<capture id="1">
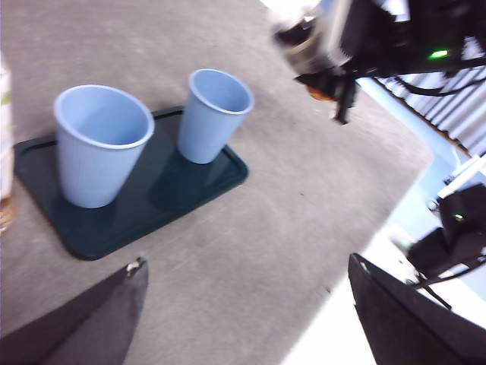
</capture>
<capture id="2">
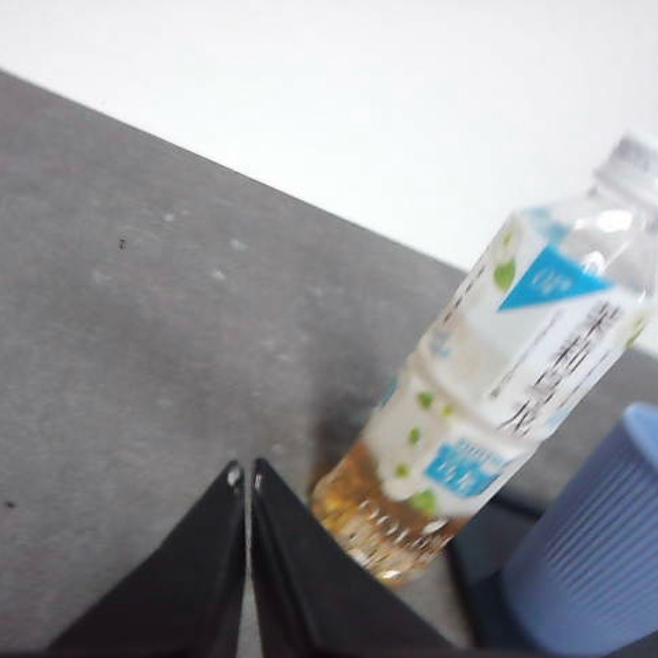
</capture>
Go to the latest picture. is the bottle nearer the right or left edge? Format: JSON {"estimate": "right"}
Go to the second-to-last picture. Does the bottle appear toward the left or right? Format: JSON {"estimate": "left"}
